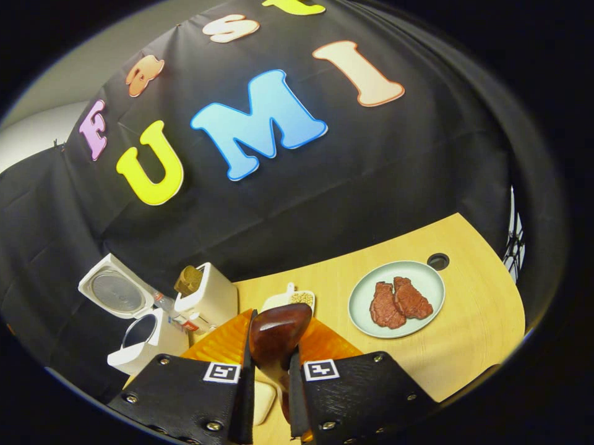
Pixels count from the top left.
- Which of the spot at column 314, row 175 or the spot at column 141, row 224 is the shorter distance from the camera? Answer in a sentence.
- Comparing the spot at column 314, row 175 with the spot at column 141, row 224, the nearer to the camera is the spot at column 314, row 175.
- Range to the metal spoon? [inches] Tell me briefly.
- There isn't a metal spoon in this view.
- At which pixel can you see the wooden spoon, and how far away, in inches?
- column 278, row 333, 2.9 inches
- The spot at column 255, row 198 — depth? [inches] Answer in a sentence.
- The camera sees the spot at column 255, row 198 at a depth of 25.0 inches.
